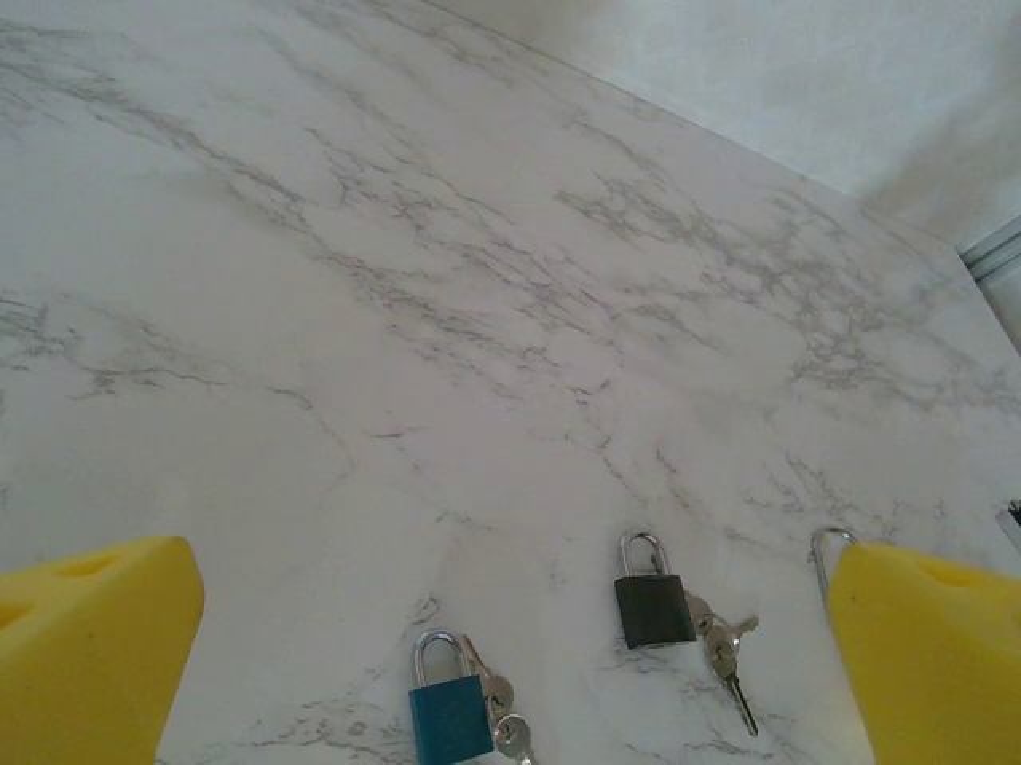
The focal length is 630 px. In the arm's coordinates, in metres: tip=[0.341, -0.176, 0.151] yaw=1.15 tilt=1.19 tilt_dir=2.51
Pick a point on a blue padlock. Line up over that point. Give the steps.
Blue padlock: at (449, 716)
Spot straight below the gripper: (310, 701)
Gap right in the image ≈ 0.044 m
Gap up in the image ≈ -0.002 m
Image right, in the arm's axes = (cos(yaw), sin(yaw)) = (cos(1.15), sin(1.15)) = (0.408, 0.913)
Image up, in the arm's axes = (-sin(yaw), cos(yaw)) = (-0.913, 0.408)
Move = gap right × image right + gap up × image up = 0.044 × (0.408, 0.913) + (-0.002) × (-0.913, 0.408) = (0.020, 0.039) m
New position = tip + move = (0.341, -0.176) + (0.020, 0.039) = (0.361, -0.137) m
Distance to move = √(0.020² + 0.039²) = 0.044 m
Lined up before the move (within 0.02 m)? 0.044 ≥ 0.02, so no
